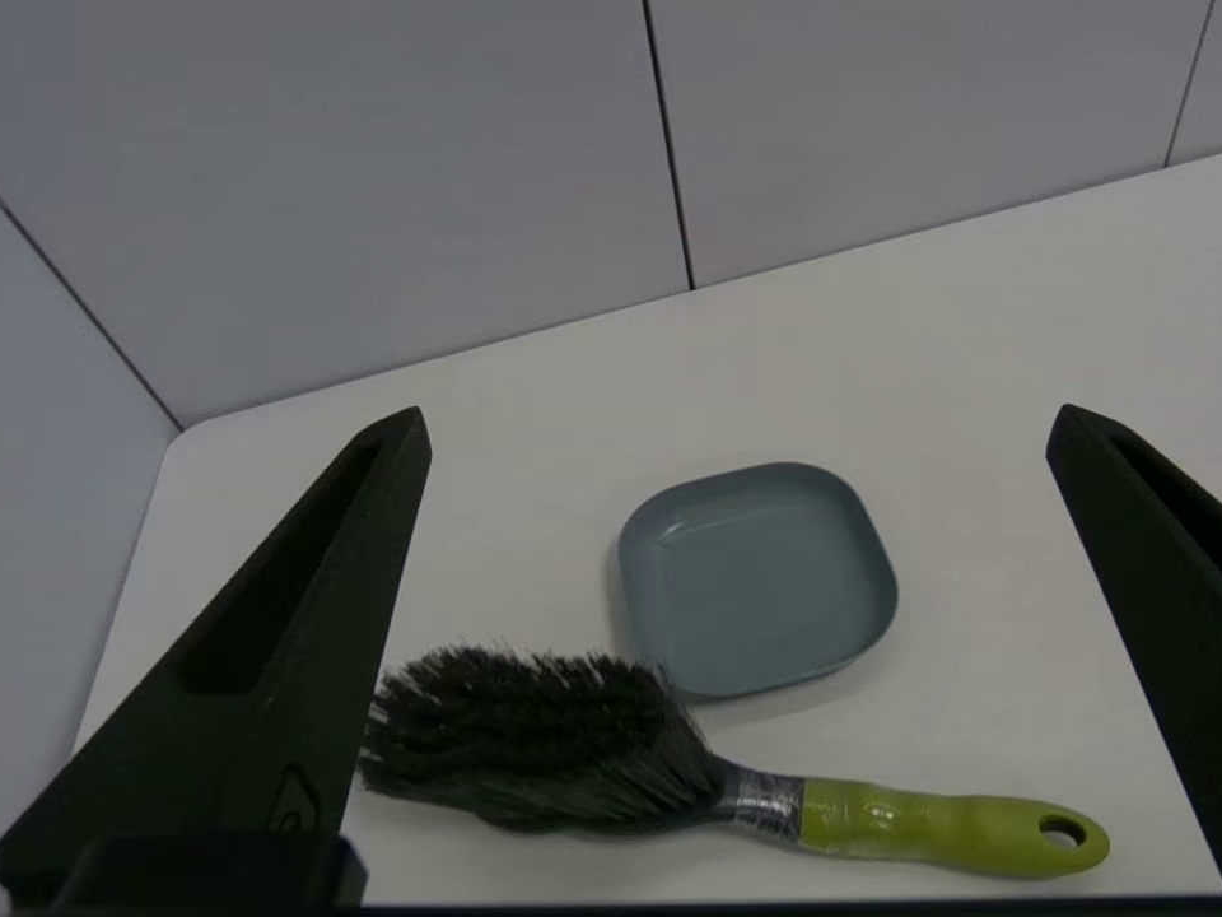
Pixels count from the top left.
What's the depth of the lime-green handle in this frame? -> 0.311 m
the grey-blue plate how wide -> 0.138 m
Is the lime-green handle's width bigger than 0.015 m? Answer yes or no. -> yes
How long is the lime-green handle at its longest point? -> 0.115 m
the grey-blue plate or the brush nearer to camera -> the brush
